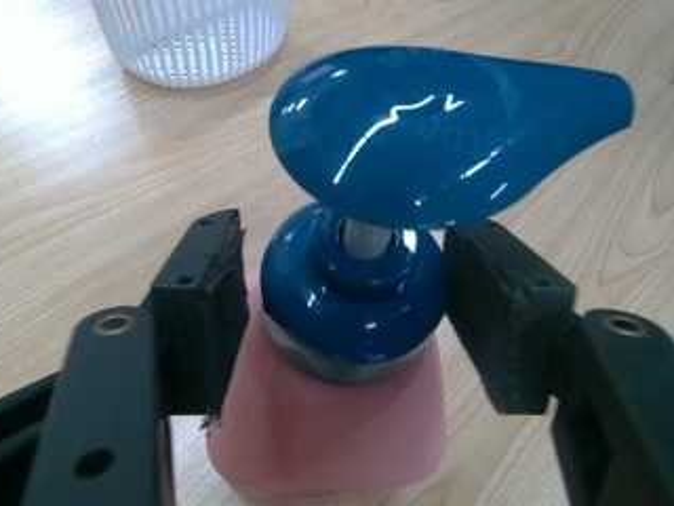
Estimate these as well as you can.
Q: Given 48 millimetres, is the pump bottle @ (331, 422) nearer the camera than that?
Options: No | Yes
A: No
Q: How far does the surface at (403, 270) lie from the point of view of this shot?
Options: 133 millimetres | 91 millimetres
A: 91 millimetres
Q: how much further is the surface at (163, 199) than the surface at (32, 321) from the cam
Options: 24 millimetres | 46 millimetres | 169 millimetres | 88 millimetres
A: 46 millimetres
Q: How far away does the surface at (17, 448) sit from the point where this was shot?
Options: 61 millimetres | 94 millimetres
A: 61 millimetres
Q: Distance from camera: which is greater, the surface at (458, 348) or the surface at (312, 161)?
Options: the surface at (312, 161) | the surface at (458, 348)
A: the surface at (458, 348)
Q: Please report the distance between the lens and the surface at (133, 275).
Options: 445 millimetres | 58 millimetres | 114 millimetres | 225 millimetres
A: 225 millimetres
